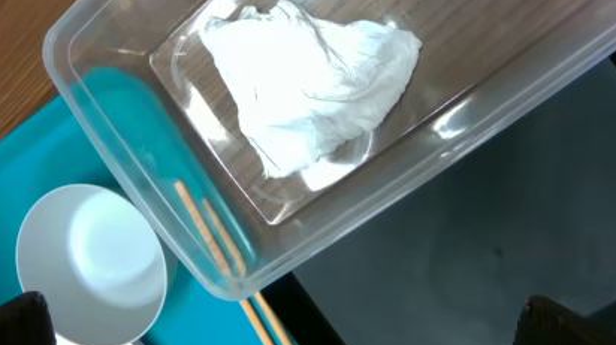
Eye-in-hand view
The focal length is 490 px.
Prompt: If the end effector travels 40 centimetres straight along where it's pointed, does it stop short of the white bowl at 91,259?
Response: no

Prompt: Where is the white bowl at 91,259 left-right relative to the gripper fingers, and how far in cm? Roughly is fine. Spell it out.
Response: left by fifteen centimetres

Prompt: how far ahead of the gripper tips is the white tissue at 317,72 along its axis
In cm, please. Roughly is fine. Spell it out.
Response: twenty-three centimetres

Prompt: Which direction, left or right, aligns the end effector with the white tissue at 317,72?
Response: right

